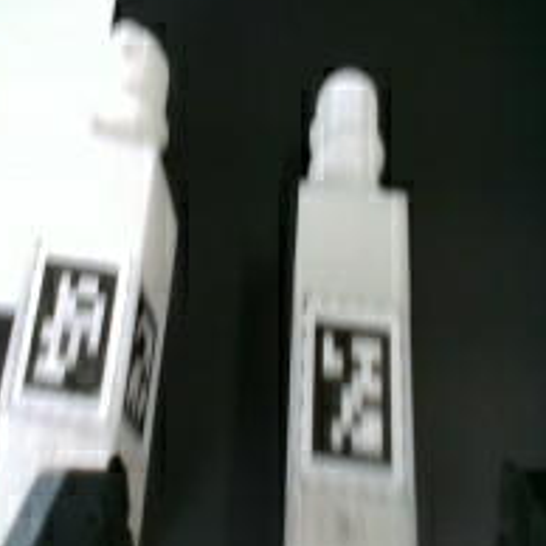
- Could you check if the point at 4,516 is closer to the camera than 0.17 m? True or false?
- true
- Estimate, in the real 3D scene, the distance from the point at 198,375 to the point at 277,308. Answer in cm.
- 2.8 cm
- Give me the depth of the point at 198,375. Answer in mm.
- 143 mm
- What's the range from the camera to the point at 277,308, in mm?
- 148 mm
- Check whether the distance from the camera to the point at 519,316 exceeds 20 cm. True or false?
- false
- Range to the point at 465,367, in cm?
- 14.5 cm
